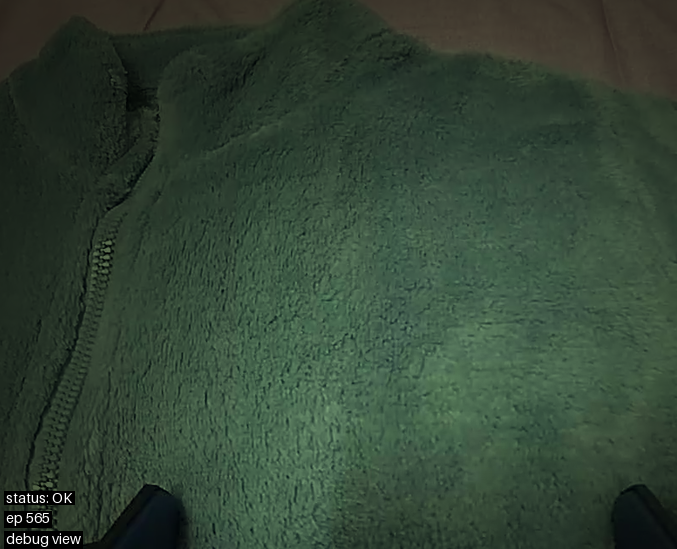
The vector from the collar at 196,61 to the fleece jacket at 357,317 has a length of 0.13 m.
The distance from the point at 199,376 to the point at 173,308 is 0.02 m.
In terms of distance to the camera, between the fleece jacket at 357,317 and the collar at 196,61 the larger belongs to the collar.
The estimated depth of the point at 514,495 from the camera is 0.09 m.
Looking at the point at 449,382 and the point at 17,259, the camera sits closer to the point at 449,382.
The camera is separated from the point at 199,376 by 0.12 m.
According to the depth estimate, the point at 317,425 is 0.11 m from the camera.
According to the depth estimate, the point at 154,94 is 0.18 m from the camera.
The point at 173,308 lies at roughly 0.13 m from the camera.
